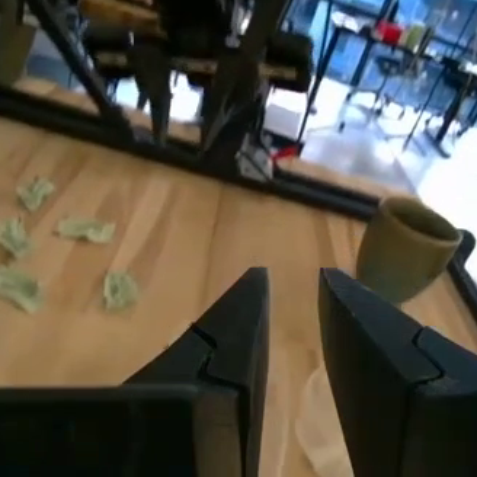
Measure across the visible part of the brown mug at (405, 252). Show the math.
True span ~ 9.6 cm
Endpoints: (366, 225), (438, 274)
Span in the image = sqrt((438 - 366)**2 + (274 - 225)**2) = 87 px
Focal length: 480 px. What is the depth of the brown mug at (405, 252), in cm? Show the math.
Depth = focal length * true span / span in the image = 480 * 9.6 / 87 = 53.0 cm
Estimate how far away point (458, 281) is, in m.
0.673
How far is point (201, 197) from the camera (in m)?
0.660
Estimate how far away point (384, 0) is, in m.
4.112
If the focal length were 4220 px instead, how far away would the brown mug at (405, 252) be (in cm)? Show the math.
Depth = focal length * true span / span in the image = 4220 * 9.6 / 87 = 465.7 cm
